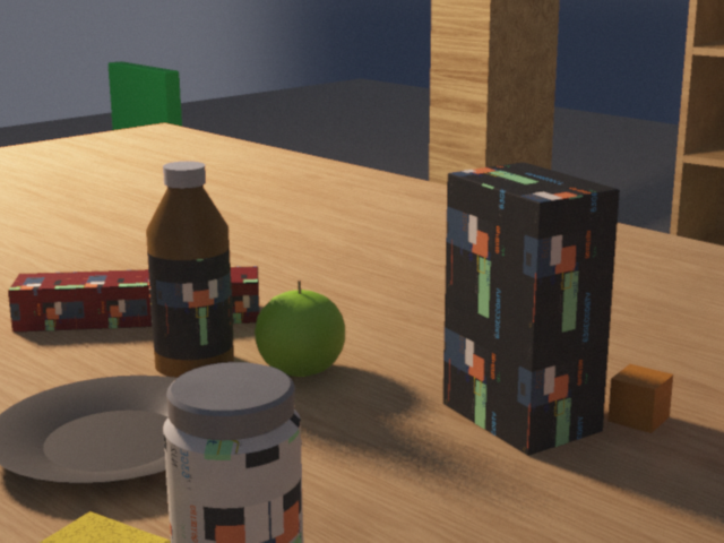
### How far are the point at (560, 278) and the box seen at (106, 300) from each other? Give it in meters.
0.407 m

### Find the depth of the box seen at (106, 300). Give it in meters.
0.908 m

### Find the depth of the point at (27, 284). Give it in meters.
0.911 m

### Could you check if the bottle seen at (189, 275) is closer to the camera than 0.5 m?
no

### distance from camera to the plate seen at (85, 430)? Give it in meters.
0.727 m

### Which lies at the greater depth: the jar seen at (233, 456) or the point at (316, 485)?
the point at (316, 485)

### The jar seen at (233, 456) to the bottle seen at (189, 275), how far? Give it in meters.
0.307 m

